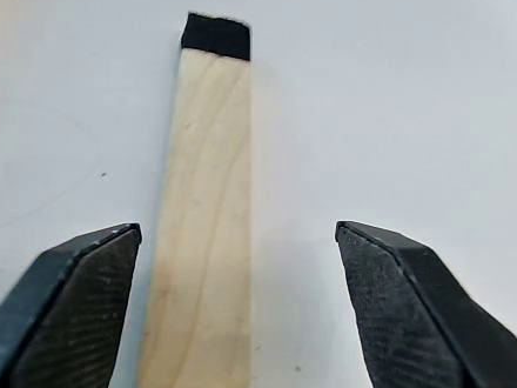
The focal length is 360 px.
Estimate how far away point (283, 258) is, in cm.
11.4
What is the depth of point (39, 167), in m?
0.11
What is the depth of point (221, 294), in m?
0.10
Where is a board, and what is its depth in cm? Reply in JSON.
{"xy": [193, 368], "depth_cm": 8.7}
